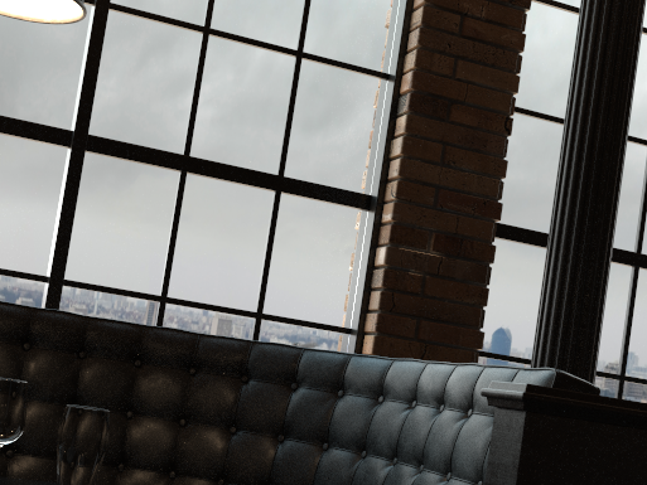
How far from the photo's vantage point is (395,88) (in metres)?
4.64

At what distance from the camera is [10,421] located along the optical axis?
2.24 meters

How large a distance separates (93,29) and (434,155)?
4.61ft

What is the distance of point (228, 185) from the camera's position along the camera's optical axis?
446 cm

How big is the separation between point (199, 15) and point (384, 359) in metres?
1.75

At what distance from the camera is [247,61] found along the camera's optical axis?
178 inches

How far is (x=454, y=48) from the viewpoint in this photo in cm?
460

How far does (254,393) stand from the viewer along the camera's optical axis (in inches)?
143

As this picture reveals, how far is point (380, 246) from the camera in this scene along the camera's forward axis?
4.56 metres

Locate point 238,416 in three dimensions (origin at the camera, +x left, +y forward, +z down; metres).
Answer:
(0.28, 3.62, 0.57)

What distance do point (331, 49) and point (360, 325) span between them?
114cm

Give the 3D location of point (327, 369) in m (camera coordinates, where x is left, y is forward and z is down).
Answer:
(-0.01, 3.55, 0.41)

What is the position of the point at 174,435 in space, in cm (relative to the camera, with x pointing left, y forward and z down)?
(49, 362, 63)

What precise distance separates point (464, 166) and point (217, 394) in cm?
153

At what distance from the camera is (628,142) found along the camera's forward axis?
5.09m

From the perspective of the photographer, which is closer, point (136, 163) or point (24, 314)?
point (24, 314)

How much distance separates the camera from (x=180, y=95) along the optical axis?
14.5 ft

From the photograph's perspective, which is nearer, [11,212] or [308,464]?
[308,464]

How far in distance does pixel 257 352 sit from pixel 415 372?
65 centimetres

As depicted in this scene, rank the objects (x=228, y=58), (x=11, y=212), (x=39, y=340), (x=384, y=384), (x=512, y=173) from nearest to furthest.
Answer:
(x=384, y=384) → (x=39, y=340) → (x=11, y=212) → (x=228, y=58) → (x=512, y=173)

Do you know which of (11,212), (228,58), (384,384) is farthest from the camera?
(228,58)

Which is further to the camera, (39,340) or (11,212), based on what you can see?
(11,212)

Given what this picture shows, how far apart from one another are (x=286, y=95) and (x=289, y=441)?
1607 mm
